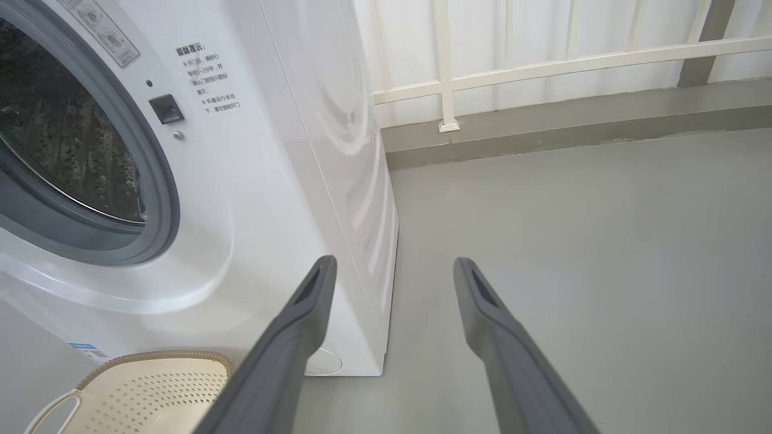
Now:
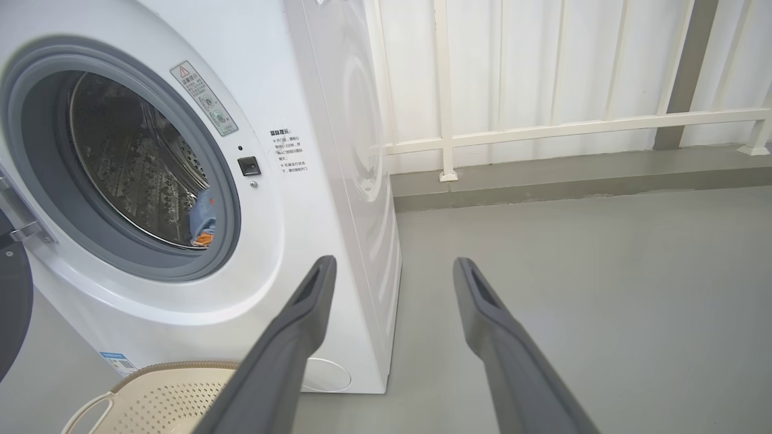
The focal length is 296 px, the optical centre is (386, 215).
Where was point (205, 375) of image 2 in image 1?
[181, 365]
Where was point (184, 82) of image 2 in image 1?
out of view
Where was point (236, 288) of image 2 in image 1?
[193, 270]
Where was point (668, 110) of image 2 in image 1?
[701, 37]
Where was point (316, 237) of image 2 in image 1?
[272, 200]
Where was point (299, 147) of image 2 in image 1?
[222, 71]
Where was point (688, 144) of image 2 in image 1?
[717, 80]
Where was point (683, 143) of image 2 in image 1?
[711, 78]
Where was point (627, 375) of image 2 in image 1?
[659, 344]
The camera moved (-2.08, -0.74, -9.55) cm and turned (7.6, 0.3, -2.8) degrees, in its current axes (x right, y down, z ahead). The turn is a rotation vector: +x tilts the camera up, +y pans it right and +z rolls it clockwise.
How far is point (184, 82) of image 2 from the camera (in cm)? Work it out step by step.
Match in image 1: out of view, so can't triangulate
Depth by eye ≈ 30.6 cm
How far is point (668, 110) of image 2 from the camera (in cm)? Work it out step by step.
Match in image 1: (701, 37)
Lens distortion: too large to triangulate
Depth by eye ≈ 100.1 cm
